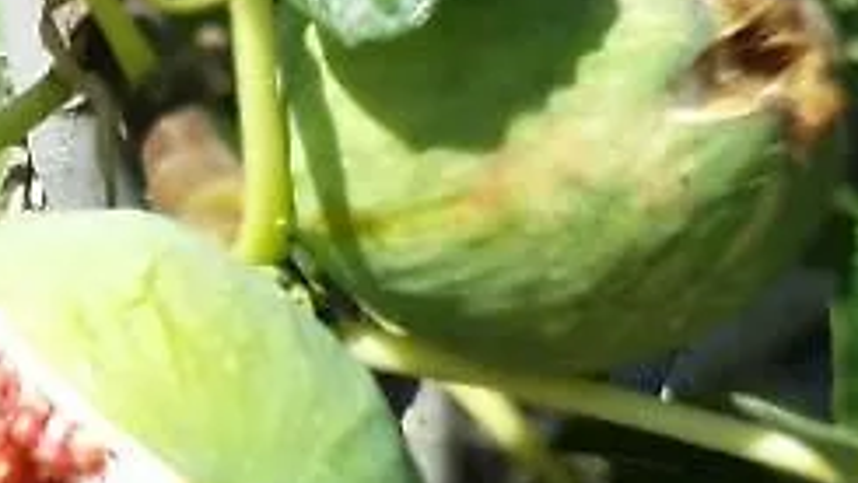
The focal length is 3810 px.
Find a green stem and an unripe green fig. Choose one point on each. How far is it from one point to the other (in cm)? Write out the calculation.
Green stem: at (611, 407), depth ≈ 35.0 cm
Unripe green fig: at (572, 145), depth ≈ 32.1 cm
Gap in the image plane ≈ 2.4 cm
Depth gap = 35.0 - 32.1 = 2.9 cm
Total distance = √(gap in the image plane² + depth gap²) = √(2.4² + 2.9²) = 3.8 cm
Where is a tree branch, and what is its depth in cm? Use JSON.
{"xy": [29, 40], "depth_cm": 41.5}
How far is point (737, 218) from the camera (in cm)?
32.6
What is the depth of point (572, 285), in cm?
32.4
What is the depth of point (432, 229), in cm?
32.7
